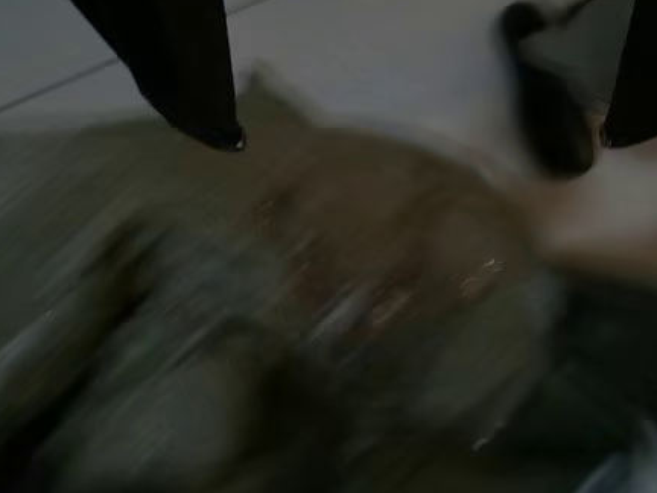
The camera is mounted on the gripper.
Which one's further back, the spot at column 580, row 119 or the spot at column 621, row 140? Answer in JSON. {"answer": "spot at column 580, row 119"}
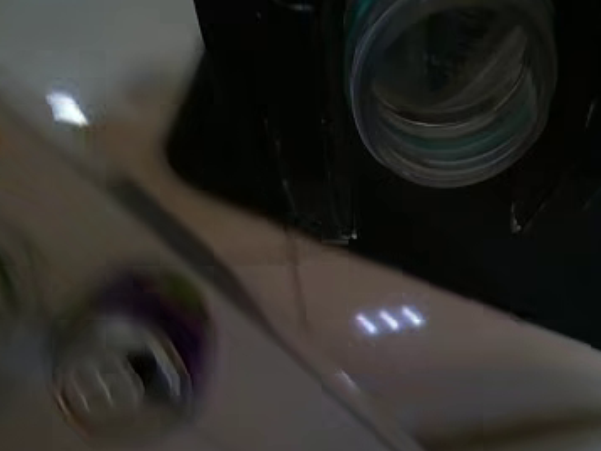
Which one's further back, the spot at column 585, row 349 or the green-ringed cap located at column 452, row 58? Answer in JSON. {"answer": "spot at column 585, row 349"}
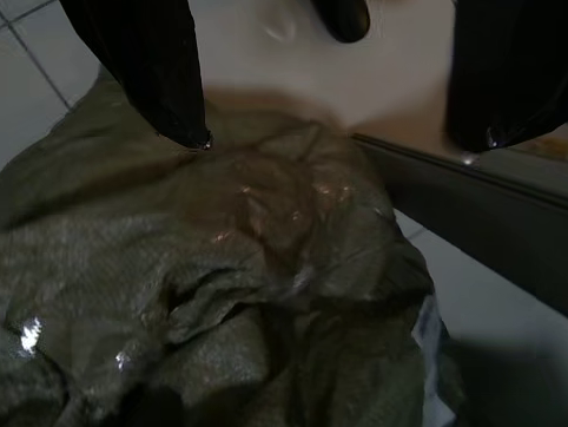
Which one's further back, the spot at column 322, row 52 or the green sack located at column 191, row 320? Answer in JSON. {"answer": "spot at column 322, row 52"}
